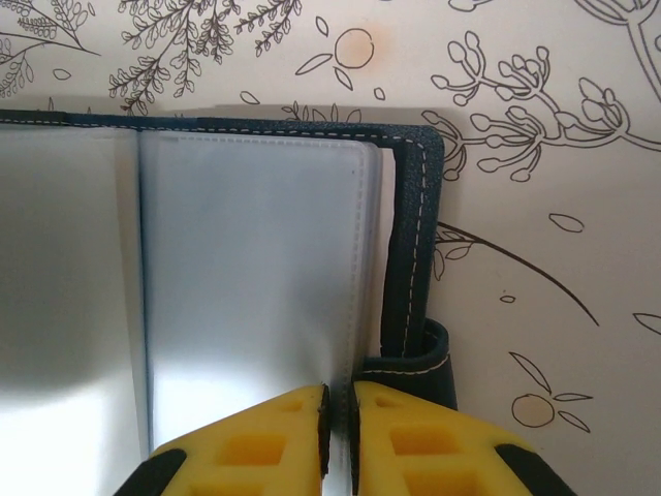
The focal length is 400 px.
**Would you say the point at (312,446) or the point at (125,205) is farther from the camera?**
The point at (125,205).

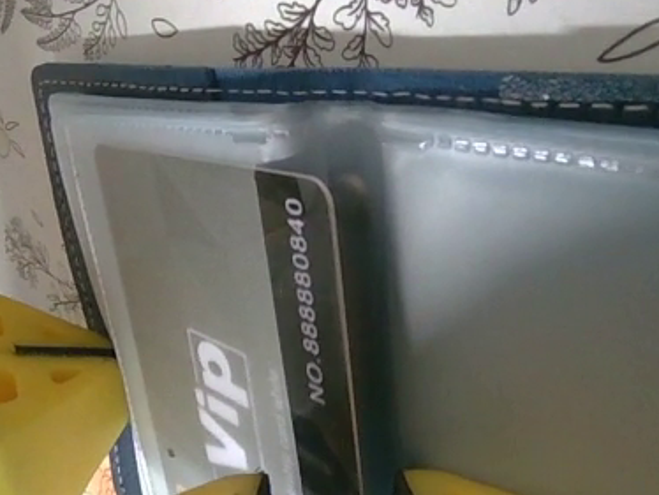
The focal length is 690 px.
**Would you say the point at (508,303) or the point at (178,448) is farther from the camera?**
The point at (178,448).

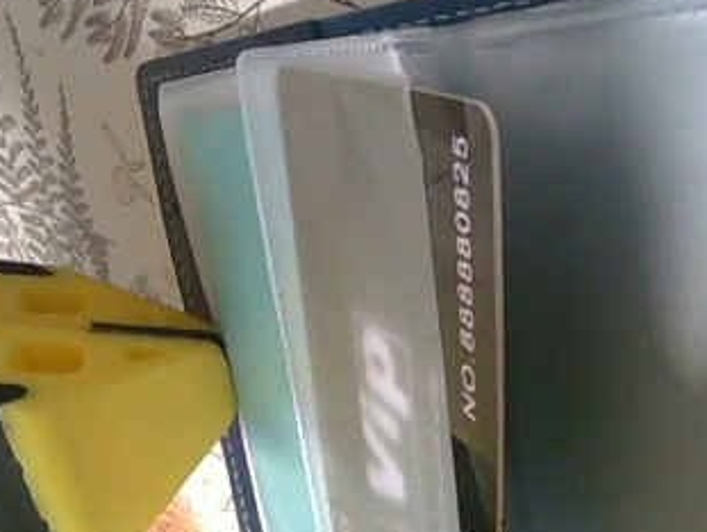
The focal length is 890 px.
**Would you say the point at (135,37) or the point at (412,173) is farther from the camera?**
The point at (135,37).

